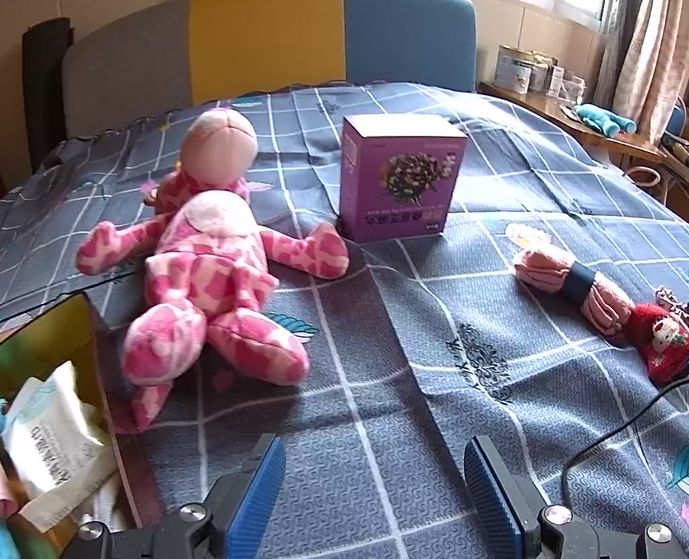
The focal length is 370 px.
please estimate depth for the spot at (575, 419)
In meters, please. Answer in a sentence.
The spot at (575, 419) has a depth from the camera of 0.216 meters.
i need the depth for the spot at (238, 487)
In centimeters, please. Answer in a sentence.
From the viewpoint of this photo, the spot at (238, 487) is 8.1 centimeters away.
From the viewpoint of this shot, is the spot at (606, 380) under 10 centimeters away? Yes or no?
no
